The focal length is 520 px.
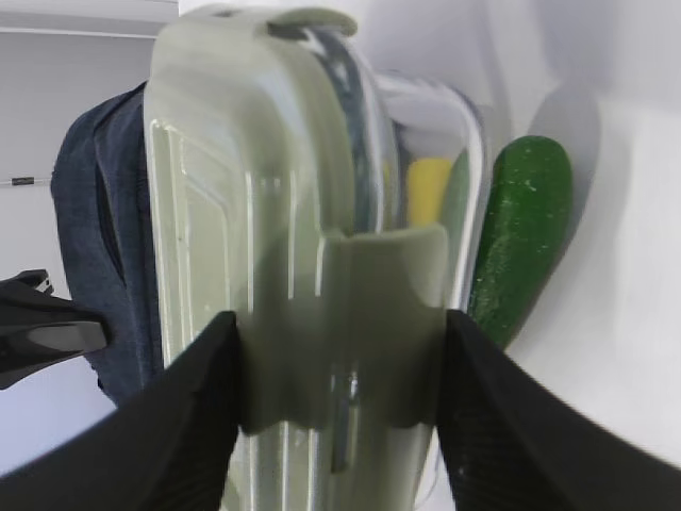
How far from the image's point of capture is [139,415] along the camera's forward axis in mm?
76

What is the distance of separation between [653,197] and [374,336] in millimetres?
178

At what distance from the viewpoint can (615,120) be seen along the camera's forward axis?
0.755ft

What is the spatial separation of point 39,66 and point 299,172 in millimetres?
1536

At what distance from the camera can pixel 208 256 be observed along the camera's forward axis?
13.4 cm

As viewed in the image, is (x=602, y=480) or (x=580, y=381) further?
(x=580, y=381)

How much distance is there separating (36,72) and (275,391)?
1528 millimetres

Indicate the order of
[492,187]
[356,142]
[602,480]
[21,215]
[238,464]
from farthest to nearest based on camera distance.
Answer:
[21,215], [492,187], [238,464], [356,142], [602,480]

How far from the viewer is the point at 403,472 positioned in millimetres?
111

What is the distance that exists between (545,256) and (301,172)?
183mm

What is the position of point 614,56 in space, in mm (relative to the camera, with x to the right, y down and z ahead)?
(117, -77, 227)

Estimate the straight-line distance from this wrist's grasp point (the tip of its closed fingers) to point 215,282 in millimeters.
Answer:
36

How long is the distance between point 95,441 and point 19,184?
4.650 ft

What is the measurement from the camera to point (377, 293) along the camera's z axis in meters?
0.094

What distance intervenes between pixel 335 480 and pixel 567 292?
198 millimetres

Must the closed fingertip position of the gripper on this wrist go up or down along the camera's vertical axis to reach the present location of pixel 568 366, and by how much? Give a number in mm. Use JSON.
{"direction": "down", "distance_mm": 42}

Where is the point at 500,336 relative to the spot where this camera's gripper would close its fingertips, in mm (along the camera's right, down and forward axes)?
(81, 26, 144)

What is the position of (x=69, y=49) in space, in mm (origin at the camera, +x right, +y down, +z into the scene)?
(-718, -490, 1384)

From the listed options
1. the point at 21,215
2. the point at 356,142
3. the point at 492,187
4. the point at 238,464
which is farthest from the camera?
the point at 21,215

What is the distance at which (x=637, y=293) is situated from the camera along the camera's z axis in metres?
0.232

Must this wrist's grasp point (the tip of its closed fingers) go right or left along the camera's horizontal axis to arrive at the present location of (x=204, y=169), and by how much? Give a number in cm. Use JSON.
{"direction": "left", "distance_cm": 3.2}

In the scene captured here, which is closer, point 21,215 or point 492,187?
point 492,187

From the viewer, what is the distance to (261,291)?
0.337 ft

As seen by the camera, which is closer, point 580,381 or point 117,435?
point 117,435

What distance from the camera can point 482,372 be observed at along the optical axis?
0.089m

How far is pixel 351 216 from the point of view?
0.299ft

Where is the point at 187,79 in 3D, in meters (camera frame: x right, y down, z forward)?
(-0.038, -0.038, 0.127)
